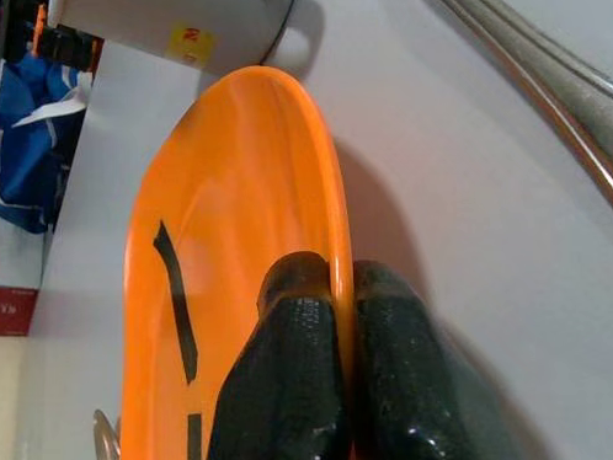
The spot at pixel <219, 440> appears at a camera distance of 2.3 in.
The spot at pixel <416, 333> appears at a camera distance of 2.8 in.
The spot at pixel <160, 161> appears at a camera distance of 9.6 in.
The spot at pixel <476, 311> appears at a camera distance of 4.1 in.
